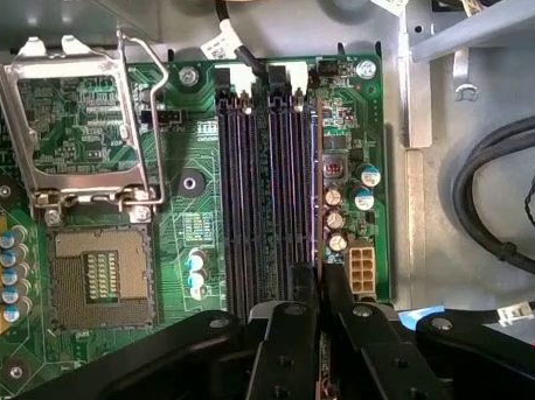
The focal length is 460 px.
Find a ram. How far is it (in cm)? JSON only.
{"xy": [317, 198], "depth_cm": 17.9}
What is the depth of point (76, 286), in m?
0.185
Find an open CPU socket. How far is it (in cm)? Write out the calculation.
Pixel: (99, 276)
Endpoints: (51, 281), (152, 275)
Size in pixels = √((152 − 51)² + (281 − 275)²) = 101 px
Actual size ≈ 4.1 cm
Distance = focal length × actual size / size in pixels = 460 × 4.1 / 101 = 18.7 cm
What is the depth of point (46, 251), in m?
0.185
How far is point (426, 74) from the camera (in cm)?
19.3
